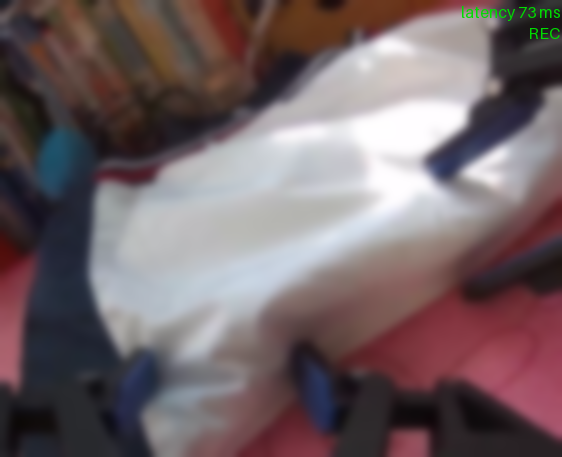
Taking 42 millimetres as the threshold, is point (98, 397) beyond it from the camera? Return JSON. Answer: {"estimate": true}
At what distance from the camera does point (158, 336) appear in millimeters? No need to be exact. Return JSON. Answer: {"estimate_mm": 144}
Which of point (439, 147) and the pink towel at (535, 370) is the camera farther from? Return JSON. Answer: {"estimate": "point (439, 147)"}
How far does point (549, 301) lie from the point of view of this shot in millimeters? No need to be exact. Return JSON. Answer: {"estimate_mm": 138}
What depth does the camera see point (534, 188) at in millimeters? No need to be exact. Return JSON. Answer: {"estimate_mm": 151}
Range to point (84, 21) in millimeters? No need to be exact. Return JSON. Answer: {"estimate_mm": 399}
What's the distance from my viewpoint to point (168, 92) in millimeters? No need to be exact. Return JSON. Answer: {"estimate_mm": 462}
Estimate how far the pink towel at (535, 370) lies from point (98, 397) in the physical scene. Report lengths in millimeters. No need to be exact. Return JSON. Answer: {"estimate_mm": 140}
